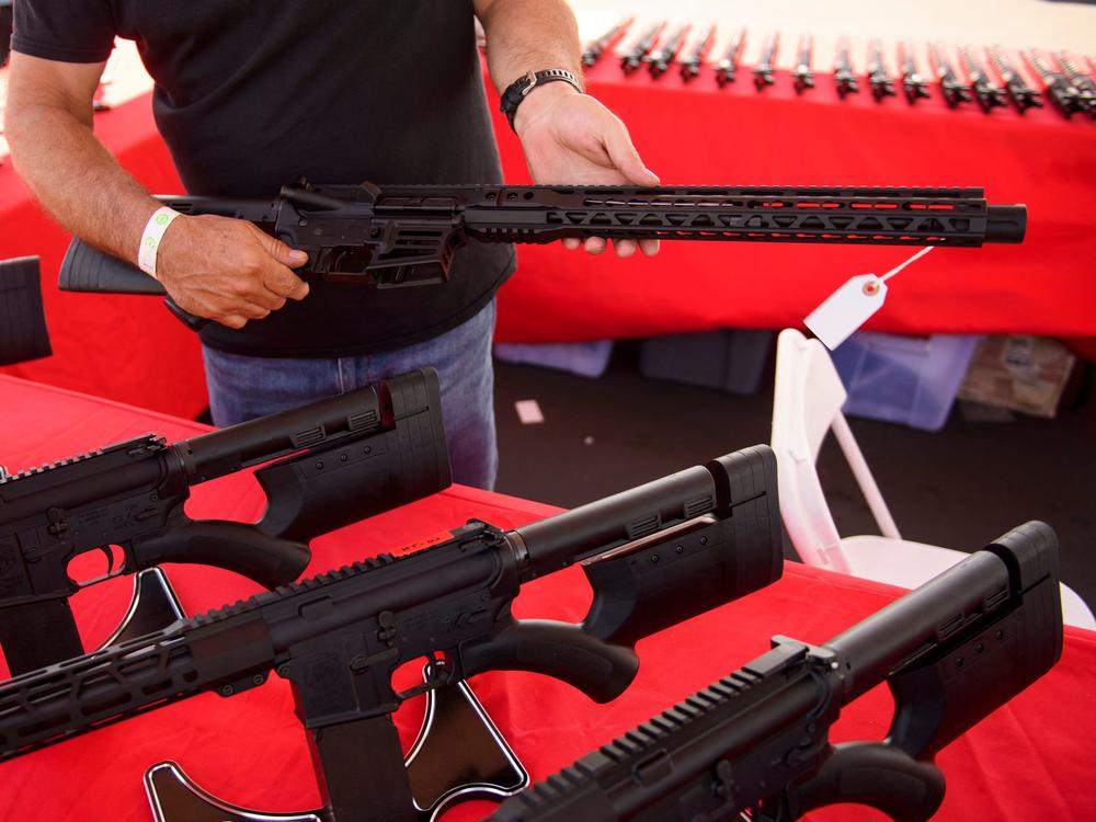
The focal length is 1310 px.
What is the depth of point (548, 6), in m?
1.380
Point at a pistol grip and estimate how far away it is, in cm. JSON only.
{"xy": [555, 657], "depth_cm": 104.7}
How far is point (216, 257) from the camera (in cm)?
122.7
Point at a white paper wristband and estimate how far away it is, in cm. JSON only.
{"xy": [153, 238], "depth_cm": 126.7}
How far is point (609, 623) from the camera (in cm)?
106.3
